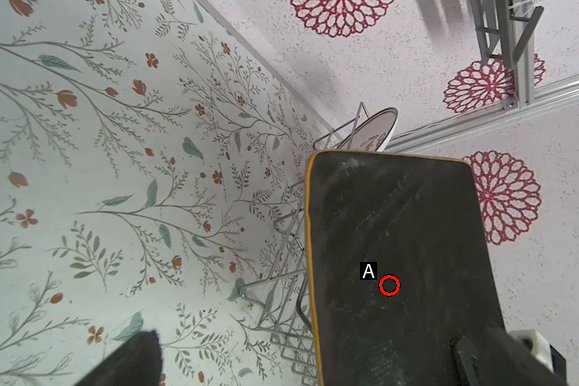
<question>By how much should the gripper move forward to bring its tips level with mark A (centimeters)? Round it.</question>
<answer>12 cm</answer>
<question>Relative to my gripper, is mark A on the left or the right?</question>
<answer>Right</answer>
